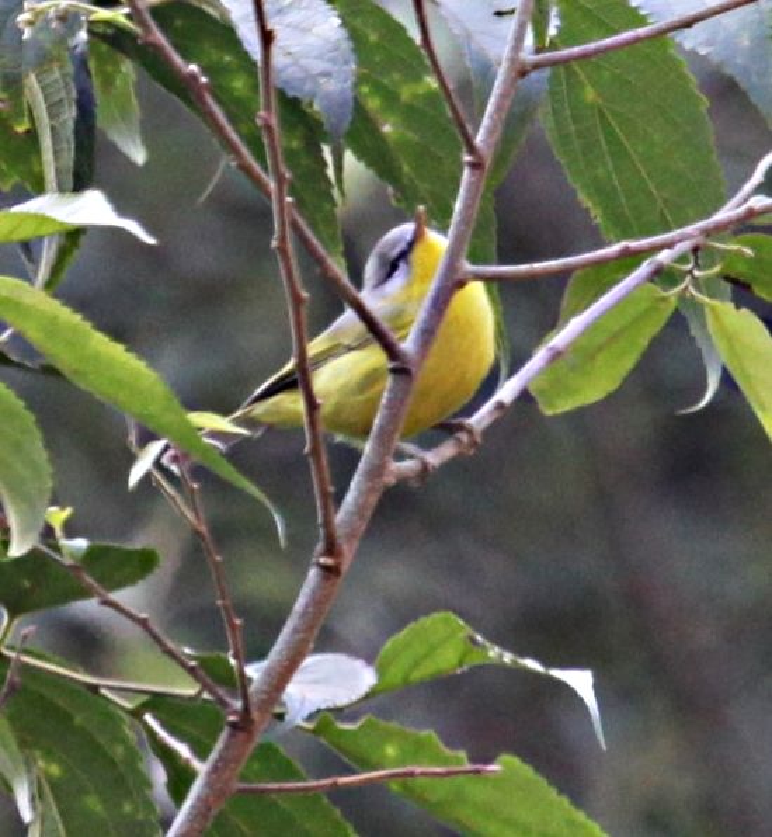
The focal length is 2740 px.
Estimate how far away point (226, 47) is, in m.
0.868
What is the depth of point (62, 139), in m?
0.803
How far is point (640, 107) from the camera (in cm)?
87.6
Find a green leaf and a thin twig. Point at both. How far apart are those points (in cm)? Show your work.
Green leaf: at (240, 104), depth: about 87.4 cm
Thin twig: at (368, 778), depth: about 75.6 cm
Difference in the image plane: about 20.3 cm
Depth difference = 87.4 - 75.6 = 11.8 cm
Straight-line distance = sqrt(difference in the image plane^2 + depth difference^2) = sqrt(20.3^2 + 11.8^2) = 23.5 cm
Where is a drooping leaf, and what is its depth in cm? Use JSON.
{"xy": [458, 655], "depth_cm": 78.6}
